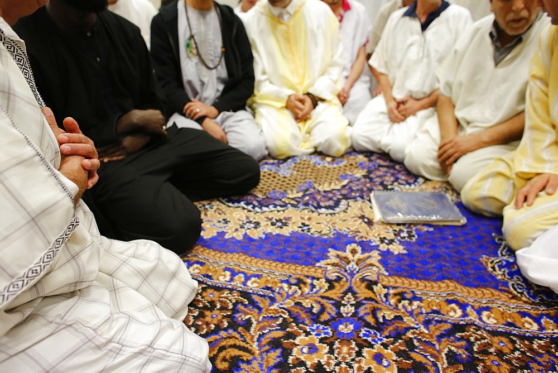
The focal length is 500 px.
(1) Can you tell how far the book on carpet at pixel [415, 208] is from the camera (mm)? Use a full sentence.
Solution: The book on carpet at pixel [415, 208] lies at roughly 1424 mm from the camera.
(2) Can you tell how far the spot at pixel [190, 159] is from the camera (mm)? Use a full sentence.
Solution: The spot at pixel [190, 159] lies at roughly 1419 mm from the camera.
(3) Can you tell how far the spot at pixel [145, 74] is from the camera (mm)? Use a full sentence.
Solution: The spot at pixel [145, 74] lies at roughly 1435 mm from the camera.
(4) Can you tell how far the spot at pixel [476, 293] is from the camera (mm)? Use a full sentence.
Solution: The spot at pixel [476, 293] lies at roughly 1139 mm from the camera.
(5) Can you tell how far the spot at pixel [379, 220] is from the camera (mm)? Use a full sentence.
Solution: The spot at pixel [379, 220] lies at roughly 1386 mm from the camera.
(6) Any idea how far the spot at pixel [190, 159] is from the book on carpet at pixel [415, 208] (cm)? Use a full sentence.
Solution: The Euclidean distance from the spot at pixel [190, 159] to the book on carpet at pixel [415, 208] measures 65.3 cm.
